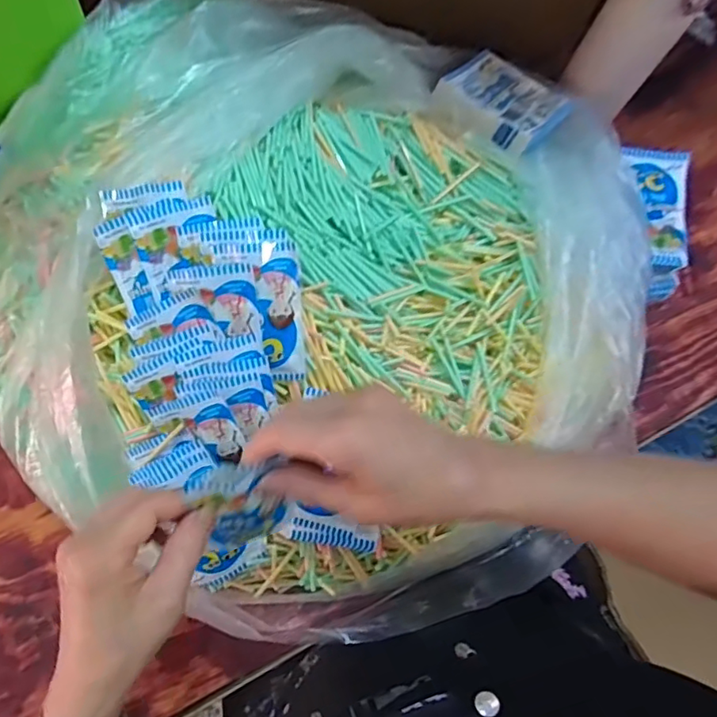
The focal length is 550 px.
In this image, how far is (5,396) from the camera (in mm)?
417

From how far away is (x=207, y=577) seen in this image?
0.41 m

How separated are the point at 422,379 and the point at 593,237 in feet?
0.60

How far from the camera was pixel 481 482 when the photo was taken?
11.48 inches

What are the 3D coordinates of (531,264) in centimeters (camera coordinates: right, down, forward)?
(14.4, -7.8, 51.7)

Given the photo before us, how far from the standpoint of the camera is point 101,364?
418 mm

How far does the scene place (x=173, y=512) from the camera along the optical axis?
0.937ft

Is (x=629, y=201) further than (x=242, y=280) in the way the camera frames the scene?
Yes

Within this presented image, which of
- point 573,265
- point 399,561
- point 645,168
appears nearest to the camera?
point 399,561

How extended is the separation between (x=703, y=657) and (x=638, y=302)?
1.279 feet

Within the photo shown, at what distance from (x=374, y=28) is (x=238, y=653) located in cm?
55.3

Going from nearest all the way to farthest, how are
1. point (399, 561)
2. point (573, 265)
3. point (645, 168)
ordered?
point (399, 561) → point (573, 265) → point (645, 168)

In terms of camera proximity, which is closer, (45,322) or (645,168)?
(45,322)

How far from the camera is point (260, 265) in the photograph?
40.5 cm

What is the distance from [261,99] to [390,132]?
127mm

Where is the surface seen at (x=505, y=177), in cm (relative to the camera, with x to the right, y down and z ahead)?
(12.7, -15.9, 54.4)

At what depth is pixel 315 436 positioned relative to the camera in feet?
0.90

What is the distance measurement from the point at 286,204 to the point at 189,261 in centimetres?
9.6

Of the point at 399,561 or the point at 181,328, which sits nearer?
the point at 181,328

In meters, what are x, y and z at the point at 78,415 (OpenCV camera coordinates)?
(-0.204, 0.041, 0.375)

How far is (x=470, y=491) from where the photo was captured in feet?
0.95

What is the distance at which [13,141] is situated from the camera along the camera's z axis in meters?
0.46

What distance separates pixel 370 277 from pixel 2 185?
32.2 centimetres
